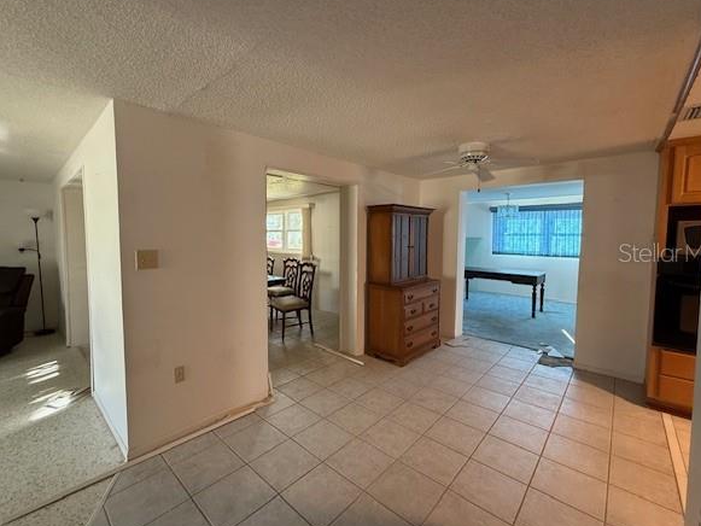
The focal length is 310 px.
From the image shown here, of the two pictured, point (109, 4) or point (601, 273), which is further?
point (601, 273)

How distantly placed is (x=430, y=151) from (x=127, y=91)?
235cm

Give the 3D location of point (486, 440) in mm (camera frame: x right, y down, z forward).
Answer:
(942, 1226, 2200)

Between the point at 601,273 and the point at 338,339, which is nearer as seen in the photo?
the point at 601,273

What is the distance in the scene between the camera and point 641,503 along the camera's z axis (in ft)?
5.61

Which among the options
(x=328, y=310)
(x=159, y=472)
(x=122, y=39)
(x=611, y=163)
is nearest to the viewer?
(x=122, y=39)

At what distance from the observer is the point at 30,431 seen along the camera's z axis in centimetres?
222

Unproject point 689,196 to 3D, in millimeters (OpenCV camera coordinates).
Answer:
(2621, -523, 2411)

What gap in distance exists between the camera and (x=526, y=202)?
277 inches

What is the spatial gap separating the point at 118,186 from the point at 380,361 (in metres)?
2.91

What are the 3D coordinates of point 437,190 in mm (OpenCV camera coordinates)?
(1203, -1022, 4272)

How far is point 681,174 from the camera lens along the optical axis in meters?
2.43

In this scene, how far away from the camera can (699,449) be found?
117 centimetres

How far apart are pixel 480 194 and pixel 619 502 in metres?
5.32

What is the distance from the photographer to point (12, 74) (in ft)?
4.87

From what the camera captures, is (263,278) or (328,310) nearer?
(263,278)

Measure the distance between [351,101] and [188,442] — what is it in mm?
2497

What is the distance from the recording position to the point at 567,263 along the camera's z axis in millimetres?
6610

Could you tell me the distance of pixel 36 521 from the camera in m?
1.56

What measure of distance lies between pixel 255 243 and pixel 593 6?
232 cm

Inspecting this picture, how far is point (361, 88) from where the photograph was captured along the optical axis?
166 cm

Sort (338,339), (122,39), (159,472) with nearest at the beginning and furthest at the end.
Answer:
(122,39) → (159,472) → (338,339)

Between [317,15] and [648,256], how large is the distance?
3.63 meters
